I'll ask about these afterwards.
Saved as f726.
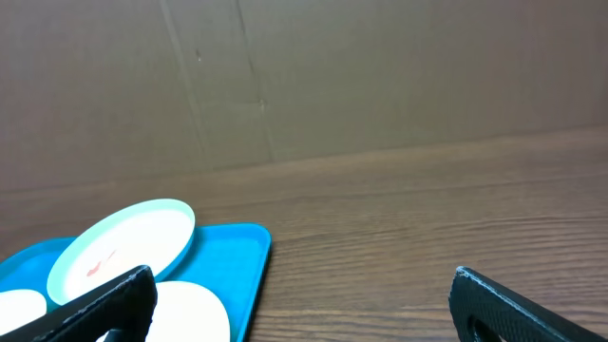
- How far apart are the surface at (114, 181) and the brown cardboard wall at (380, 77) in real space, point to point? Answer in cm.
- 63.8 cm
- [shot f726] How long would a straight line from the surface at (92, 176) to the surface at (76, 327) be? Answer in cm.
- 80.8 cm
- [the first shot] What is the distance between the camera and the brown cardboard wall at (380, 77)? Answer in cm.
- 55.8 cm
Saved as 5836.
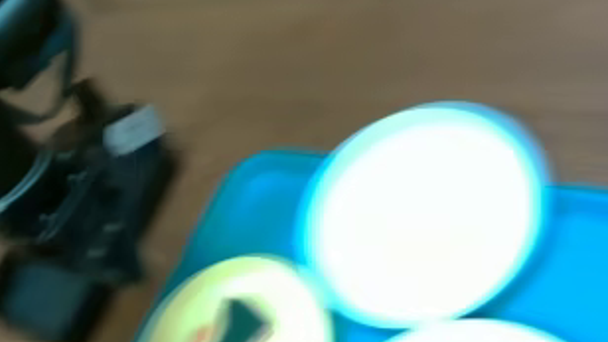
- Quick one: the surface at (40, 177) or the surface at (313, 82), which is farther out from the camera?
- the surface at (313, 82)
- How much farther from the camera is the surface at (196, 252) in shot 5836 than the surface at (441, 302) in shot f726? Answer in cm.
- 35.9 cm
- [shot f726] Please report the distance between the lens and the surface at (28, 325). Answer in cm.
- 6.0 cm
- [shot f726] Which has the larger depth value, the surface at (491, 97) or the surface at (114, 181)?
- the surface at (114, 181)
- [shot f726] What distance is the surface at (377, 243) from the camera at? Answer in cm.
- 37.7 cm
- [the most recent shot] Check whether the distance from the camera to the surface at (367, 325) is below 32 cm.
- no
